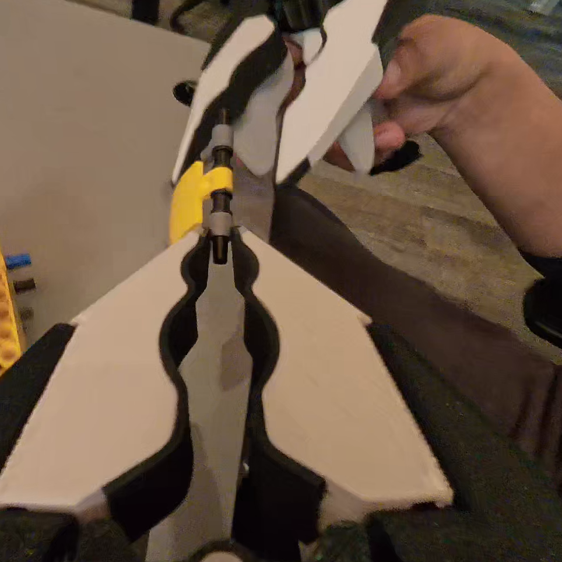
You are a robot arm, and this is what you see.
<question>How much farther off is the black axle seen at (221,202) than the spot at (257,262)? Use metres.</question>
<answer>0.03 metres</answer>
<question>Quick one: depth of the spot at (14,83)? Use metres.</question>
<answer>0.27 metres</answer>
<question>What's the distance from my viewpoint to the spot at (340,356)? Use metres.</question>
<answer>0.09 metres</answer>
